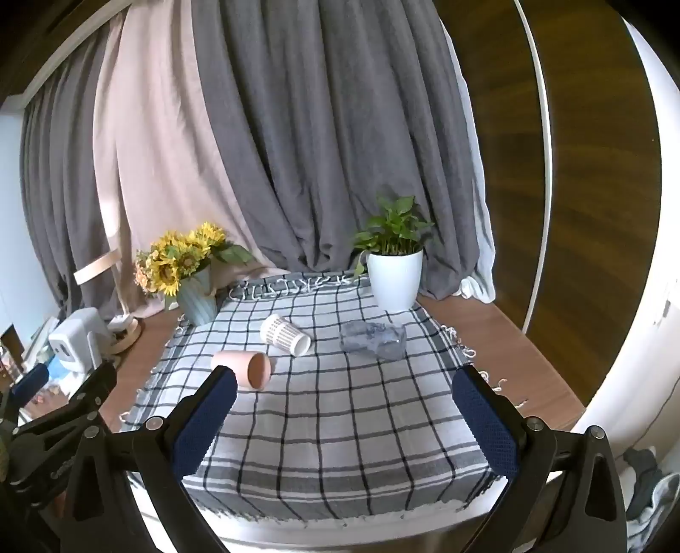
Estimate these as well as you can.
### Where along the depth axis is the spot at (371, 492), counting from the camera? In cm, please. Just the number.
27.0

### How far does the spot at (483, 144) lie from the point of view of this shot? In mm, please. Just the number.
515

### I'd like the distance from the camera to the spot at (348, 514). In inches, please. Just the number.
10.9

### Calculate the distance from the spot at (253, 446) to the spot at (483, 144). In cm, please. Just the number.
80.8

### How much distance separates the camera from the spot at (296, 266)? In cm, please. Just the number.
79.2

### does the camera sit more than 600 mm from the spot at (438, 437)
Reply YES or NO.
NO

